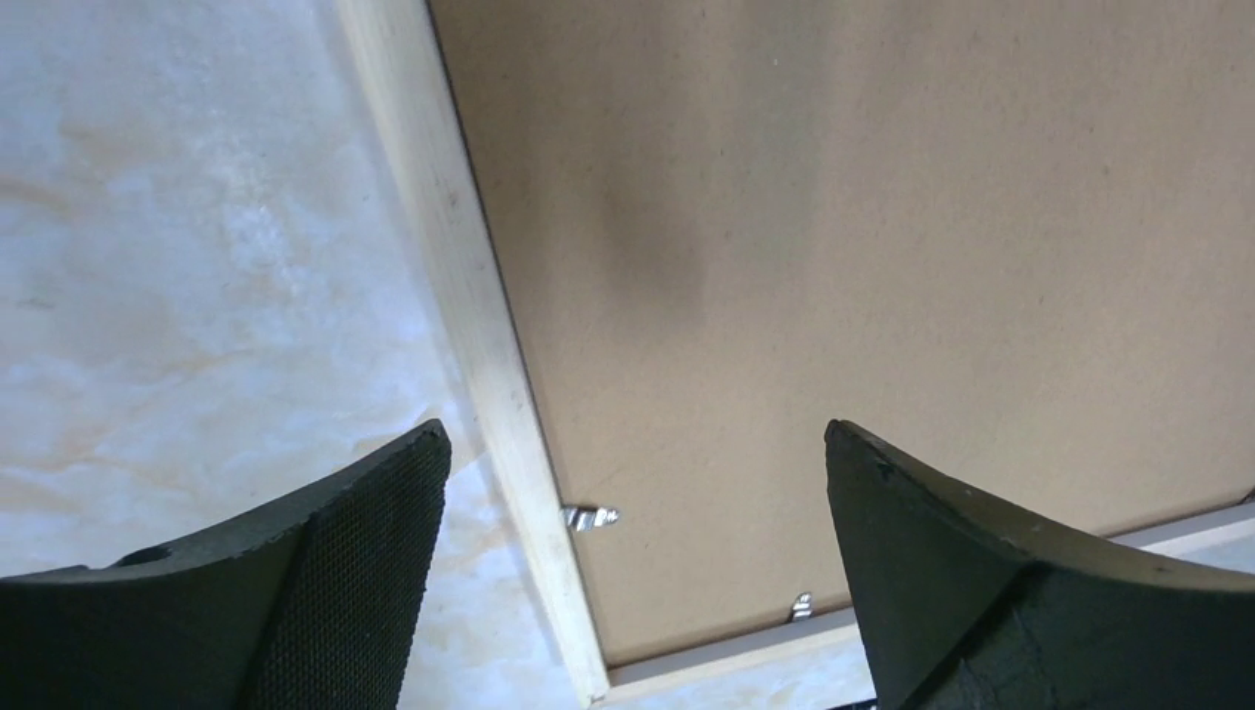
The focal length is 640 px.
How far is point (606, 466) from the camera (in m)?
0.22
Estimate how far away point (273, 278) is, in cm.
16.1
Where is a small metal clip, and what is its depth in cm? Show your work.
Position in the image: (586, 518)
Opposite edges: (564, 519), (617, 519)
Span in the image = 617 - 564 = 53 px
Actual span ≈ 2.0 cm
Depth = focal length × actual span / span in the image = 640 × 2.0 / 53 = 24.2 cm
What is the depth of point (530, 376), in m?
0.20
